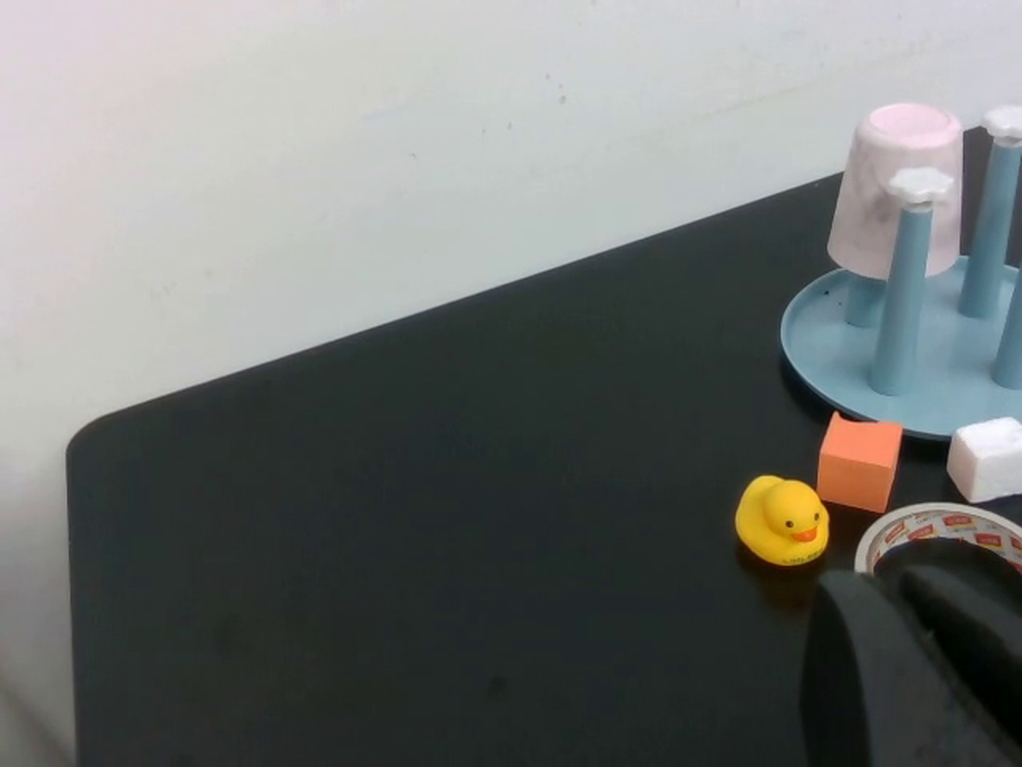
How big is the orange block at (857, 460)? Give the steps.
Physical size ≈ 4.6 cm
Edge pixels: (849, 505), (865, 423)
Size in the image = √((865 − 849)² + (505 − 423)²) = 84 px
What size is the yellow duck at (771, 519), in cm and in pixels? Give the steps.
Physical size ≈ 4.7 cm
Edge pixels: (736, 512), (828, 531)
Size in the image = √((828 − 736)² + (531 − 512)²) = 94 px
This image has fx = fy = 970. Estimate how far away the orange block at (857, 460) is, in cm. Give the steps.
Distance from the camera = focal length × physical size / size in the image = 970 × 4.6 / 84 = 53.1 cm
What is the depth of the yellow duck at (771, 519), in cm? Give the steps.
Distance from the camera = focal length × physical size / size in the image = 970 × 4.7 / 94 = 48.5 cm
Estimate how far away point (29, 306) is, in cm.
60.6
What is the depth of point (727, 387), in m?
0.62
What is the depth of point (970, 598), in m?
0.10
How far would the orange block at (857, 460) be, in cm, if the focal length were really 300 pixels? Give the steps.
Distance from the camera = focal length × physical size / size in the image = 300 × 4.6 / 84 = 16.4 cm
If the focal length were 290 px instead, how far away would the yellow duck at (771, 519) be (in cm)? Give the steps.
Distance from the camera = focal length × physical size / size in the image = 290 × 4.7 / 94 = 14.5 cm
